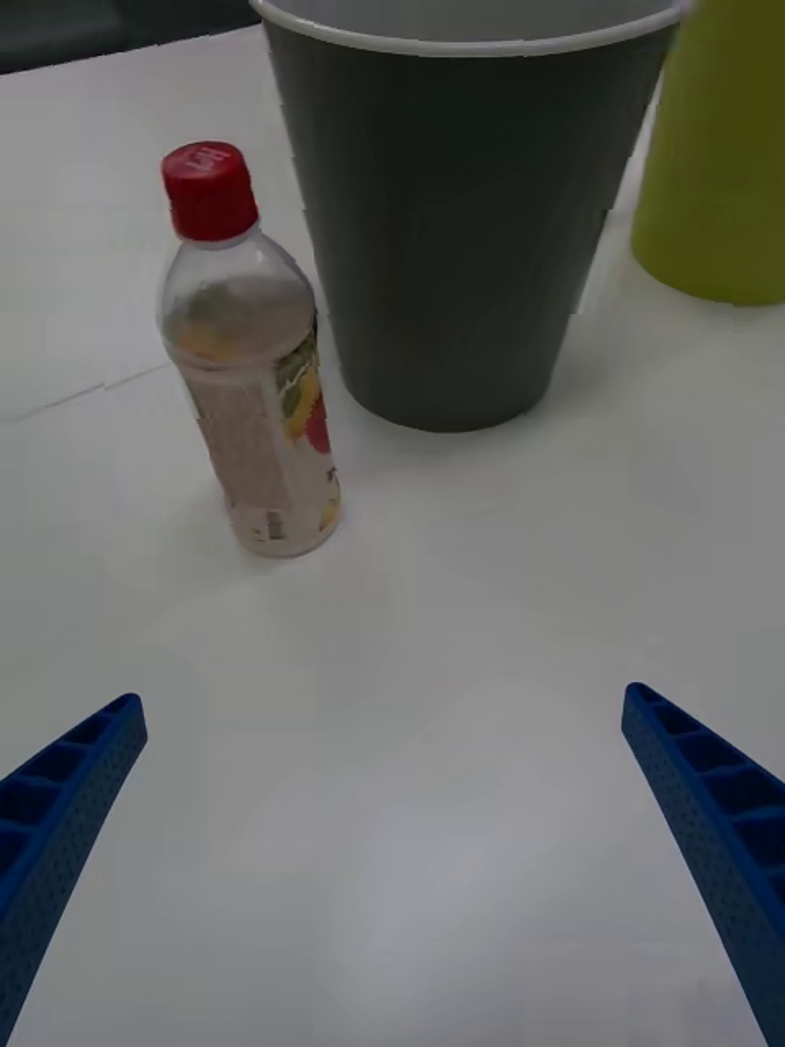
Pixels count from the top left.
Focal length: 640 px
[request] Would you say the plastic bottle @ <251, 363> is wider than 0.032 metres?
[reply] yes
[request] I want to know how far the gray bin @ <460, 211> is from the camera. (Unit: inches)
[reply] 11.6 inches
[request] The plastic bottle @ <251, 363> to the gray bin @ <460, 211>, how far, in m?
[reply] 0.124 metres
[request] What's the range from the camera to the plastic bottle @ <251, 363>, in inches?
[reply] 10.3 inches
